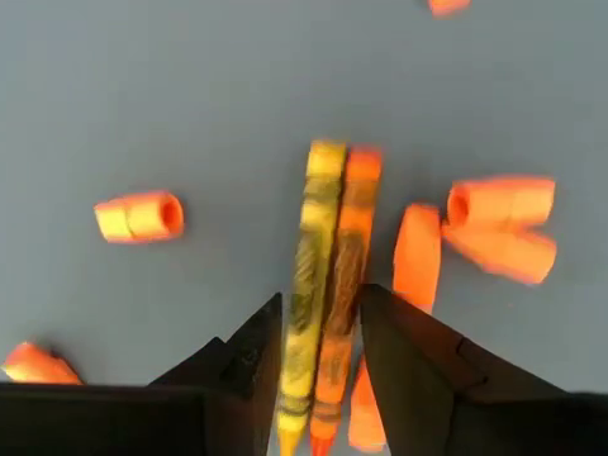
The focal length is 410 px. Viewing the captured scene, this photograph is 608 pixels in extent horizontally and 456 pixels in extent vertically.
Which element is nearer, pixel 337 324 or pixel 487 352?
pixel 487 352

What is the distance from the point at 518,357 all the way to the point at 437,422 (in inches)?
2.61

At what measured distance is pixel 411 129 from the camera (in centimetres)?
10.2

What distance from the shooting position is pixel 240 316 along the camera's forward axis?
0.11 meters

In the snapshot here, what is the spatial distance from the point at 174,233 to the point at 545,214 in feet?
0.29

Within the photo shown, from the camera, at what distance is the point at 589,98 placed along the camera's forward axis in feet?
0.33

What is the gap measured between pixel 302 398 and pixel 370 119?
0.242 ft

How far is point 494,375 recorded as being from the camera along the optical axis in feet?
0.21

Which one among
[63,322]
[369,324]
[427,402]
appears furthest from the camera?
[63,322]

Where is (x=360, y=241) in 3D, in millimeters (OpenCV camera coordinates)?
(13, 3, 99)

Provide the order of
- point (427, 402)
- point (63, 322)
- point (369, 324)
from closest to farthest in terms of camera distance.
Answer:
point (427, 402) < point (369, 324) < point (63, 322)

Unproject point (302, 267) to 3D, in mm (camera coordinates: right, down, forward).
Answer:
(-1, 10, 101)

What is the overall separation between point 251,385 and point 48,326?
0.301 ft

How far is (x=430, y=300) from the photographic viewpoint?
0.10 m

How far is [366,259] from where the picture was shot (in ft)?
0.36

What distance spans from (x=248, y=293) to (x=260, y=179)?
0.03m

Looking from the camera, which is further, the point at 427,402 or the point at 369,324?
the point at 369,324

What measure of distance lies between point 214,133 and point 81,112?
0.04 meters

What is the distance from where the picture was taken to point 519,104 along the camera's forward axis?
10.1cm

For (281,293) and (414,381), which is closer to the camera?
(414,381)

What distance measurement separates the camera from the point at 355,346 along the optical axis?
0.11 m

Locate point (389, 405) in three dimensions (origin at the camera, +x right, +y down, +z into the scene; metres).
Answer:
(0.017, 0.035, 0.082)

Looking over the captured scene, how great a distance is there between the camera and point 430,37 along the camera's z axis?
9.7 centimetres
